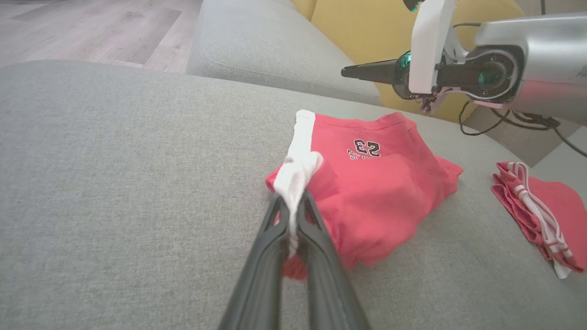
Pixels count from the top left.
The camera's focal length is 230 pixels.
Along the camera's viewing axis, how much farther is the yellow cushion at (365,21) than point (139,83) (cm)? 62.1
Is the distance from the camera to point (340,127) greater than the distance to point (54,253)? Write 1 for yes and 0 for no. 1
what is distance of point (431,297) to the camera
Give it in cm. 19.4
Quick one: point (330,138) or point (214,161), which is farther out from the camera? point (330,138)
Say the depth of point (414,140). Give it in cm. 31.4
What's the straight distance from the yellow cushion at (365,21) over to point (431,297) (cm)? 102.3
